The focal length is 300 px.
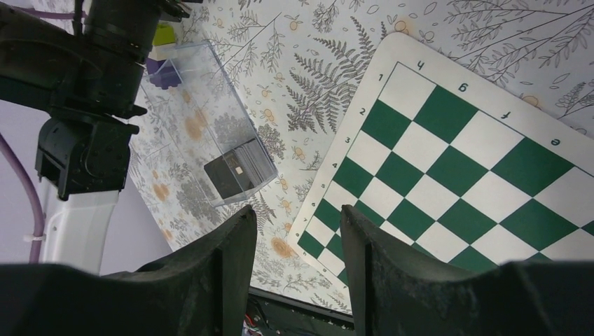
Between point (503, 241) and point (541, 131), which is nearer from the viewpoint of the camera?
point (541, 131)

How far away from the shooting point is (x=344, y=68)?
0.932ft

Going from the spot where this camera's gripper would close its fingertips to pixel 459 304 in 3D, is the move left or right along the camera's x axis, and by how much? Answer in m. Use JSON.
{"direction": "right", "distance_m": 0.024}

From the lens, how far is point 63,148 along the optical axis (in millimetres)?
279

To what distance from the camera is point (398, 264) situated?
0.07 metres

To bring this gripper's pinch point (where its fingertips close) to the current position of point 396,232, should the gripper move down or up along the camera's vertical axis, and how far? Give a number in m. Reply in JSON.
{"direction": "down", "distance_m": 0.049}

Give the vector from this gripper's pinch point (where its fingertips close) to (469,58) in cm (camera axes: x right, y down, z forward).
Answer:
(12.6, -10.2, 7.2)

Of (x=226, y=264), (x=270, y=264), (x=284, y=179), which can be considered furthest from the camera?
(x=270, y=264)

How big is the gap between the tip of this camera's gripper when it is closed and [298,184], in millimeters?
246

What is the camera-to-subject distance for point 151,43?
0.31 metres

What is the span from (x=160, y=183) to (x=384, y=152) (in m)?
0.54

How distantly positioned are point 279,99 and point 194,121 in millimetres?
189

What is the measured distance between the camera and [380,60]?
260 mm

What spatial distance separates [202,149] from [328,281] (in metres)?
0.29

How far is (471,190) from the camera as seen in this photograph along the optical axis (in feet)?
0.86

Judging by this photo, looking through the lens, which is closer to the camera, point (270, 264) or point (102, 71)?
point (102, 71)

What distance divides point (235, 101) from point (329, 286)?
0.988 ft

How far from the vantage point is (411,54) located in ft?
0.80

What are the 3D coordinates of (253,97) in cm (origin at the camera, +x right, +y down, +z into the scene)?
(-5.7, -9.1, 37.3)

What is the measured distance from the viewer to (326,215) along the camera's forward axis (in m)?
0.39

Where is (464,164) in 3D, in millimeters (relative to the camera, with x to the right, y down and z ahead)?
(140, -6, 257)

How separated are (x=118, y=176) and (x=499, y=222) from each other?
36.8cm

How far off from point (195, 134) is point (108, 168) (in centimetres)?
19.9

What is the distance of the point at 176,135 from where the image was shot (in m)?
0.53

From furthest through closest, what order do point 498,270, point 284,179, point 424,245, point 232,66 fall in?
point 284,179 → point 232,66 → point 424,245 → point 498,270

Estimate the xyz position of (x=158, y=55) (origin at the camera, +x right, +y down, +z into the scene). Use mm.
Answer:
(-190, -156, 405)

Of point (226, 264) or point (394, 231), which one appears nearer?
point (226, 264)
